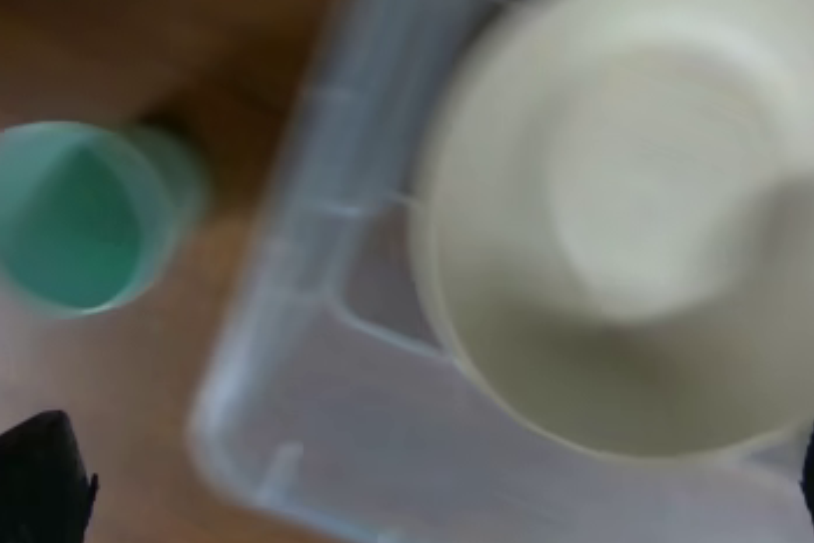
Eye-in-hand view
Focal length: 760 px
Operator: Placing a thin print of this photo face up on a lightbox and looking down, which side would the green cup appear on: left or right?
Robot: left
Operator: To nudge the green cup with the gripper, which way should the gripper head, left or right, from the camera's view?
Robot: left
